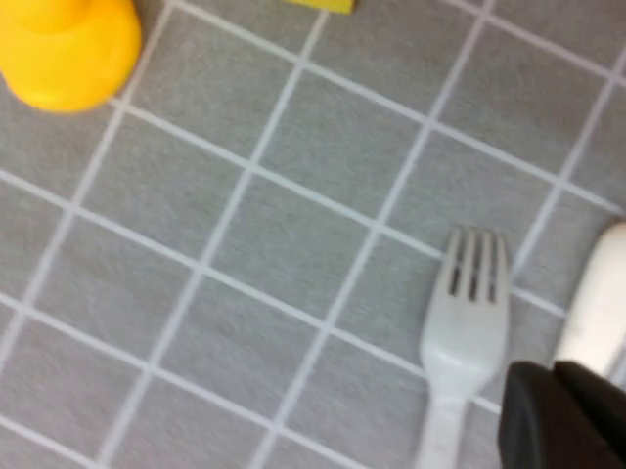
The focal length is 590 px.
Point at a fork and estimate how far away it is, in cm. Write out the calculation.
Location: (469, 313)
Edge pixels: (420, 345), (503, 358)
Size in pixels = sqrt((503 - 420)^2 + (358 - 345)^2) = 84 px
Actual size: about 2.9 cm
Distance from the camera = focal length * actual size / size in pixels = 590 * 2.9 / 84 = 20.4 cm
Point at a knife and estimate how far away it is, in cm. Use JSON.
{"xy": [597, 313], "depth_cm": 19.8}
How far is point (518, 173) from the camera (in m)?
0.202
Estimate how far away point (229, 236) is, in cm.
20.4
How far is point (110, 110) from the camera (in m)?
0.202
